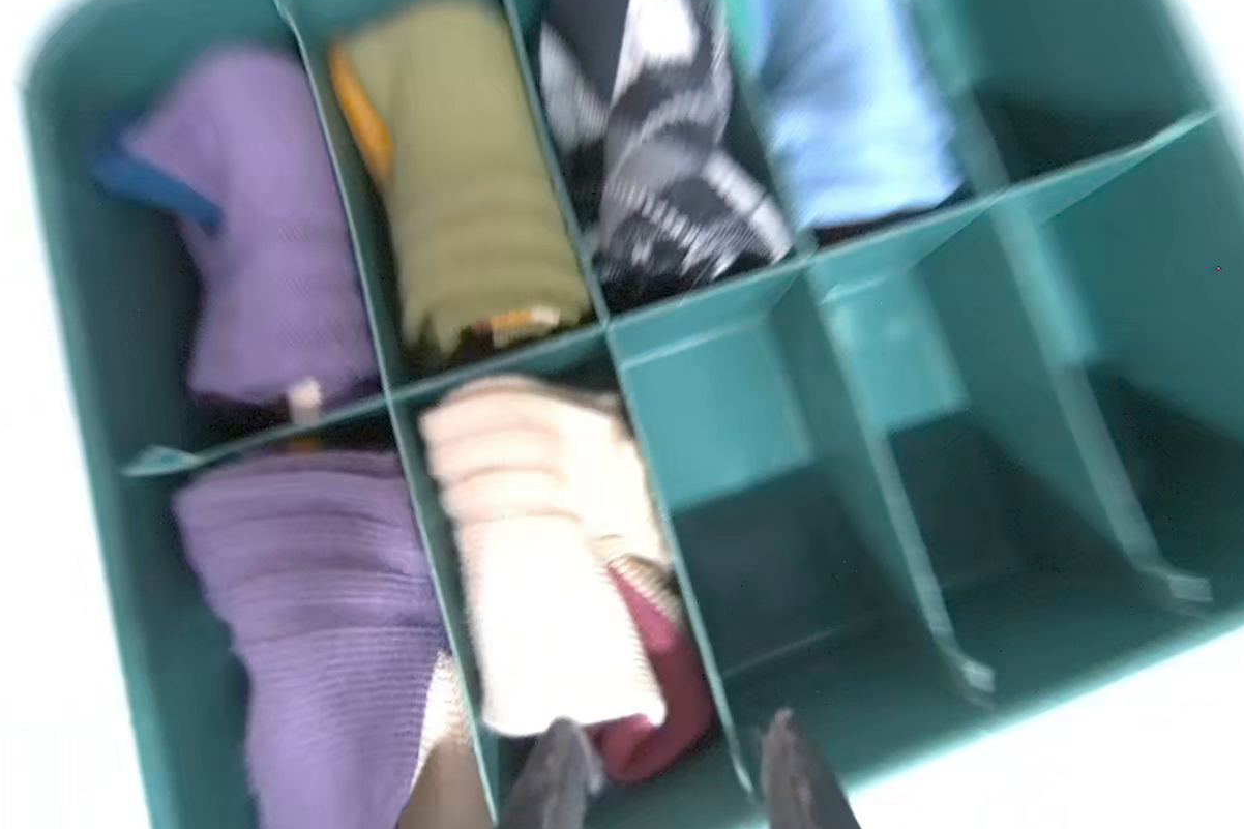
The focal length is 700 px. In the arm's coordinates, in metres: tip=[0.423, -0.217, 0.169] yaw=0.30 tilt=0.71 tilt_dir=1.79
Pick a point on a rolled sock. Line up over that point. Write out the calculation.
Rolled sock: pixel (315, 658)
Going straight down, the gripper lands at: (638, 654)
Offset right in the image ≈ -0.073 m
Offset up in the image ≈ 0.003 m
Image right, in the arm's axes = (cos(yaw), sin(yaw)) = (cos(0.30), sin(0.30)) = (0.955, 0.296)
Image up, in the arm's axes = (-sin(yaw), cos(yaw)) = (-0.296, 0.955)
Move = offset right · image right + offset up · image up = -0.073 · (0.955, 0.296) + 0.003 · (-0.296, 0.955) = (-0.071, -0.019) m
Target = tip + move = (0.423, -0.217) + (-0.071, -0.019) = (0.352, -0.236) m
Distance to move = √((-0.071)² + (-0.019)²) = 0.073 m
Already lined up (within 0.02 m)? 0.073 ≥ 0.02, so no
